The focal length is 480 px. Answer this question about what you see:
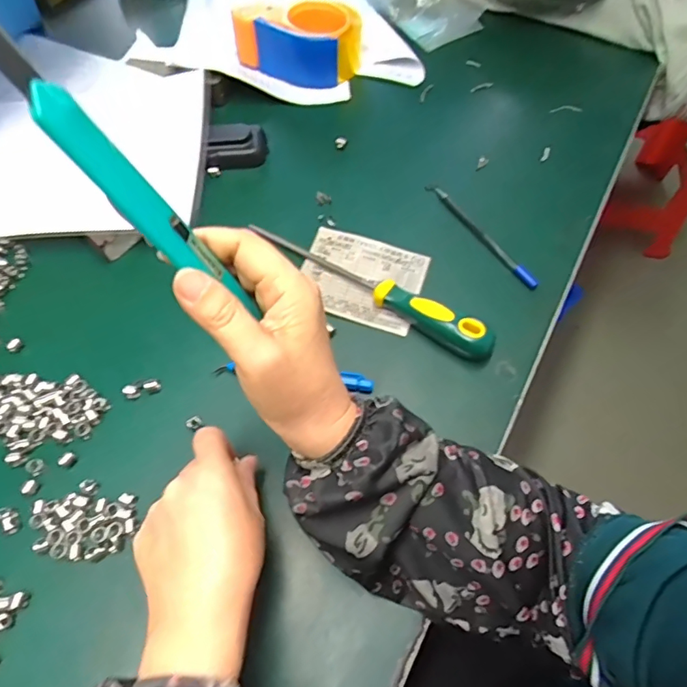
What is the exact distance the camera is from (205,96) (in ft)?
1.696

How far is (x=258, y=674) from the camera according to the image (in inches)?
11.84

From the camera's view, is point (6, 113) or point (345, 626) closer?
point (345, 626)

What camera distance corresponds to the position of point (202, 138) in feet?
1.637

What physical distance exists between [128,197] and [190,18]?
65.1cm

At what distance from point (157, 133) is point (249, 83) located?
0.132 meters

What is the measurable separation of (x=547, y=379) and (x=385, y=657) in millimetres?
1405

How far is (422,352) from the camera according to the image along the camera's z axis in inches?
15.88

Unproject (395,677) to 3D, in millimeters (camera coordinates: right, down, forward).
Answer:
(32, 201, 287)

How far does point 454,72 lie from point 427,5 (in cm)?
15.3

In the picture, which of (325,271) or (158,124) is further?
(158,124)

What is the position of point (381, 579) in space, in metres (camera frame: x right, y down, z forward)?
(0.024, 0.151, 0.306)

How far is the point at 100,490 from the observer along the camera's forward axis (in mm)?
345

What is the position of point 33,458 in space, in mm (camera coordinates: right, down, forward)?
(-231, 86, 356)

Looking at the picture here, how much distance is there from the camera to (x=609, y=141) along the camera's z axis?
1.740ft

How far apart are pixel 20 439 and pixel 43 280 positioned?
15.9 centimetres

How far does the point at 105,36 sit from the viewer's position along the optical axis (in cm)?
70.6

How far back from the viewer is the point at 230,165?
0.510m

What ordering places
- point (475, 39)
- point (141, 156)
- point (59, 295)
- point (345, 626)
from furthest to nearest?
1. point (475, 39)
2. point (141, 156)
3. point (59, 295)
4. point (345, 626)

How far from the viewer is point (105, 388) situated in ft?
1.268

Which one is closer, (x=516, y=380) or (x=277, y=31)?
(x=516, y=380)

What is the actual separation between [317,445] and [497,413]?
0.189m

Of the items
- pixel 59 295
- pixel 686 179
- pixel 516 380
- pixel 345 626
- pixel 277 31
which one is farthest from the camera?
pixel 686 179
